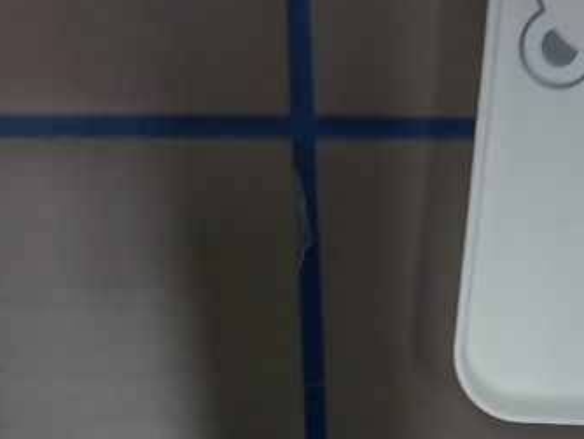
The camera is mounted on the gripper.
depth to the spot at pixel (23, 383): 363 mm
the spot at pixel (104, 341) depth (from camera): 362 mm
depth to the spot at pixel (467, 91): 354 mm
lens-to-spot at pixel (159, 182) distance: 355 mm
the spot at pixel (488, 189) observed depth: 359 mm
camera depth of the spot at pixel (532, 149): 357 mm
